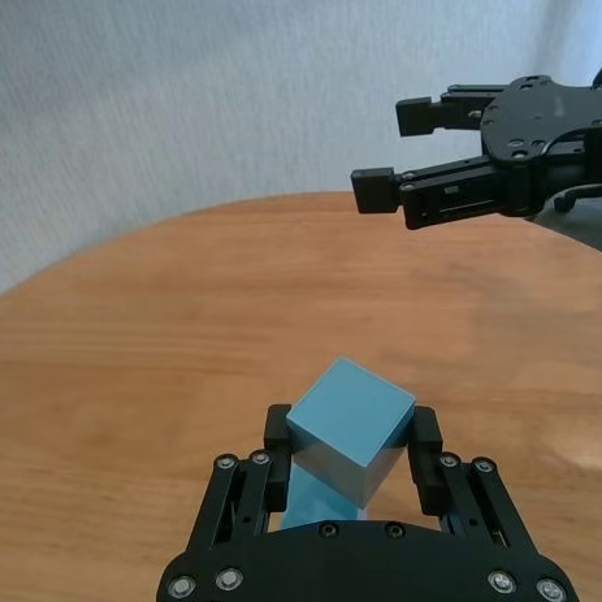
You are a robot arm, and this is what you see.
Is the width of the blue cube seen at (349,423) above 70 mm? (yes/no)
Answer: no
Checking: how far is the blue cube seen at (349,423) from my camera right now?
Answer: approximately 0.158 m
